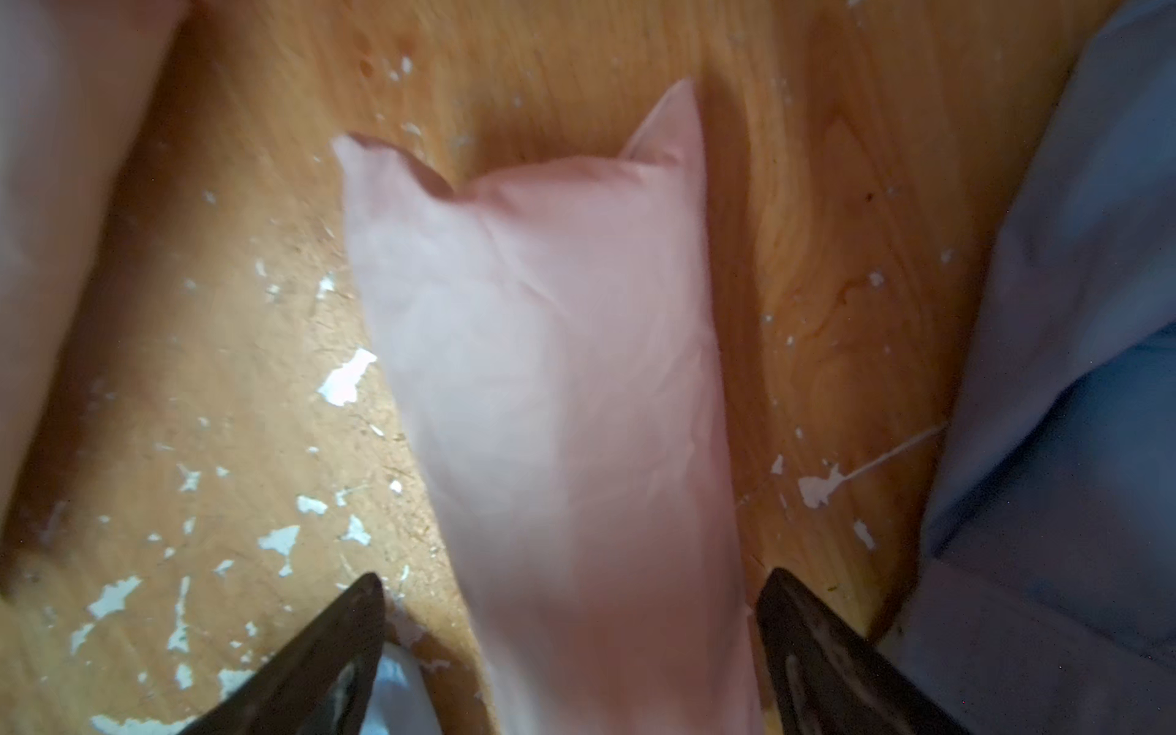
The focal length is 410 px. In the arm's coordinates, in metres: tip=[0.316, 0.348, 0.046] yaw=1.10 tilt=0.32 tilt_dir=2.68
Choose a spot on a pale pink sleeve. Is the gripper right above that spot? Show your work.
Pale pink sleeve: pixel (533, 282)
Going straight down, the gripper lands at: (578, 522)
Gap right in the image ≈ -0.007 m
Gap up in the image ≈ 0.065 m
Image right, in the arm's axes = (cos(yaw), sin(yaw)) = (cos(1.10), sin(1.10)) = (0.454, 0.891)
Image up, in the arm's axes = (-sin(yaw), cos(yaw)) = (-0.891, 0.454)
Move = gap right · image right + gap up · image up = -0.007 · (0.454, 0.891) + 0.065 · (-0.891, 0.454) = (-0.061, 0.023) m
Goal = tip + move = (0.316, 0.348) + (-0.061, 0.023) = (0.255, 0.371) m
Distance to move = √((-0.061)² + 0.023²) = 0.065 m
Lined up (within 0.02 m)? 0.065 ≥ 0.02, so no
